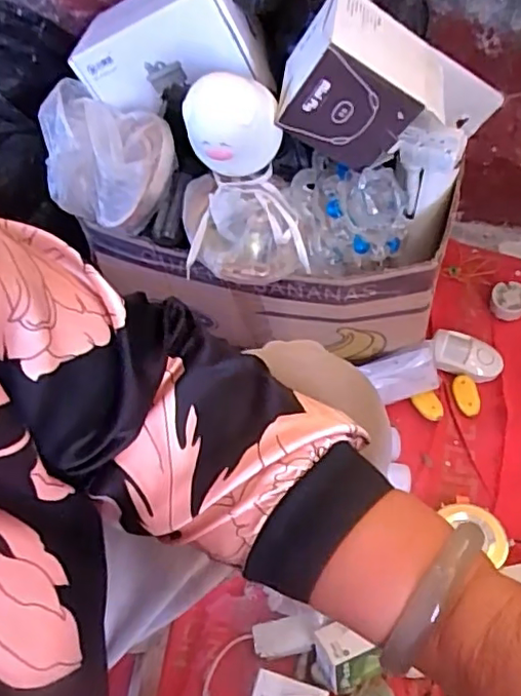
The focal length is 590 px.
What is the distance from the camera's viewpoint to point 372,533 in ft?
0.819

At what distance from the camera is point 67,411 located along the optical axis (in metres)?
0.259

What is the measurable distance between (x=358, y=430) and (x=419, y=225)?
1.566 feet

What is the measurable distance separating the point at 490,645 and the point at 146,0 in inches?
31.73

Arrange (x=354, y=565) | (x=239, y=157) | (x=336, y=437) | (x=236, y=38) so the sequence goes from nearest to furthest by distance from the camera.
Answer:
(x=354, y=565) < (x=336, y=437) < (x=239, y=157) < (x=236, y=38)

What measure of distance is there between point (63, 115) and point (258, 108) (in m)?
0.216

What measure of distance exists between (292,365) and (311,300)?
0.342m

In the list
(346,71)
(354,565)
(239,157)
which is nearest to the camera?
(354,565)

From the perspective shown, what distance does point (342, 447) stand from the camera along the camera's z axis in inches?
11.28

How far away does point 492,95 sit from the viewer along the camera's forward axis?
651 mm

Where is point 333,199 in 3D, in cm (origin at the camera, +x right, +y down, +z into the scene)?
(8.1, -15.7, 63.3)

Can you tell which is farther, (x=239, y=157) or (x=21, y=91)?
(x=21, y=91)

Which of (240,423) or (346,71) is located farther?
(346,71)

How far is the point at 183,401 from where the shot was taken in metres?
0.289

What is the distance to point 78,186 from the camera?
68.9 centimetres

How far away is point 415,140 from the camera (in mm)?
618

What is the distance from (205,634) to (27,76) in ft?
2.538

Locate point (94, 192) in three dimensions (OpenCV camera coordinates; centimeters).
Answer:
(-17.9, -17.0, 67.7)

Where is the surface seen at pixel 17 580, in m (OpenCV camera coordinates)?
(-0.097, 0.094, 0.247)

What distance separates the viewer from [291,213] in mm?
643

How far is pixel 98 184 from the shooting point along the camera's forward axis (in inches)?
26.02

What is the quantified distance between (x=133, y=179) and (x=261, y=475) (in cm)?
46.0

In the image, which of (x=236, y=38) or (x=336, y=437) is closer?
(x=336, y=437)
